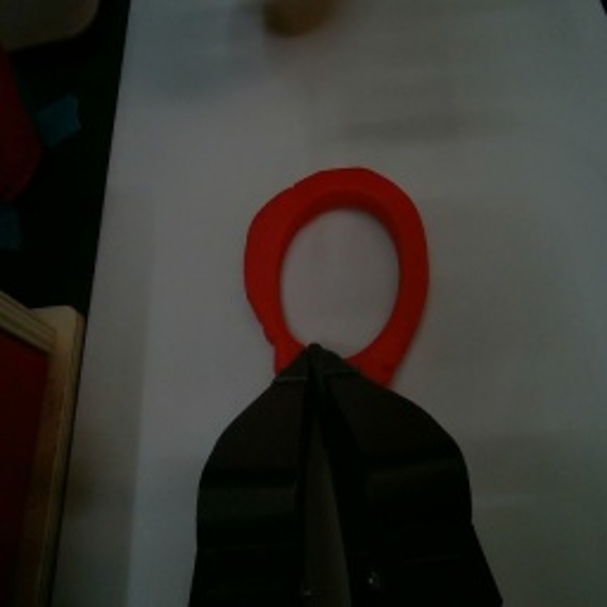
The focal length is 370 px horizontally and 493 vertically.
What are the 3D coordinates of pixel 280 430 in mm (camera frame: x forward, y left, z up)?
(87, 5, -22)

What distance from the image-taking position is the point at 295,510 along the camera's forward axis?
7.0 centimetres

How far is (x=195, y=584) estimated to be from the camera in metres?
0.066

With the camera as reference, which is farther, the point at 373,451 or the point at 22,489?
the point at 22,489

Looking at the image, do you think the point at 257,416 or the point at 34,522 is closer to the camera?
the point at 257,416

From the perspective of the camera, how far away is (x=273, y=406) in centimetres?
9.8

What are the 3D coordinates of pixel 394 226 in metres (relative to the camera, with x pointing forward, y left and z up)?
(0.150, -0.037, 0.024)

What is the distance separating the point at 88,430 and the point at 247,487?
104 mm

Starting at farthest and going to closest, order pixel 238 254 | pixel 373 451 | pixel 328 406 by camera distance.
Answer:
1. pixel 238 254
2. pixel 328 406
3. pixel 373 451

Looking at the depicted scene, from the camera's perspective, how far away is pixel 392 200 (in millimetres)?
152

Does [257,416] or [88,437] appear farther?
[88,437]

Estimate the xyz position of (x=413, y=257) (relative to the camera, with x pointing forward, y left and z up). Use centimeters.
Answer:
(14.4, -4.3, 1.4)

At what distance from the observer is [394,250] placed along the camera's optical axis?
0.152 m

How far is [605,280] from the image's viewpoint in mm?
141

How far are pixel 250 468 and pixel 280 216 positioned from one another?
9.5 cm

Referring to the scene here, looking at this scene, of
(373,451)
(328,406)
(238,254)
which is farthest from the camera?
(238,254)

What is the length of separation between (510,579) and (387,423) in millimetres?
72

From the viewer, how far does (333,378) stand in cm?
11.4

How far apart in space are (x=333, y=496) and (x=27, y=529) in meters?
0.108

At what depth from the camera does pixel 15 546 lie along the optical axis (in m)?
0.126

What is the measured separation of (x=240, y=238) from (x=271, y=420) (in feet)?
0.276

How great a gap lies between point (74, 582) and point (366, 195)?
15.3 centimetres

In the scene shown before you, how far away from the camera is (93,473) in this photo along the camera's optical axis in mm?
139
